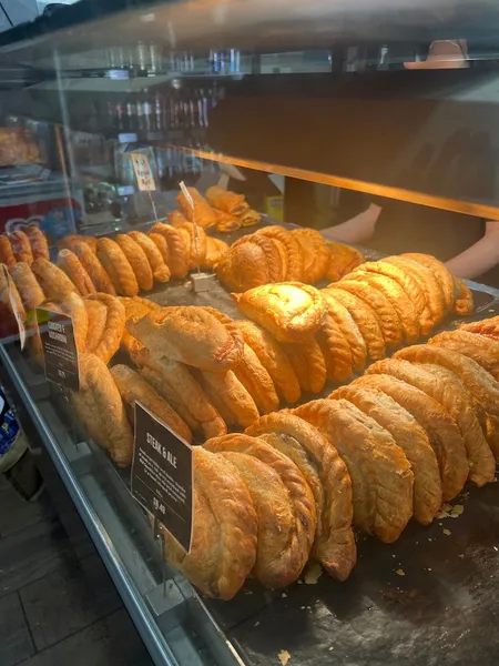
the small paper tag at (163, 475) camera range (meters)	0.742
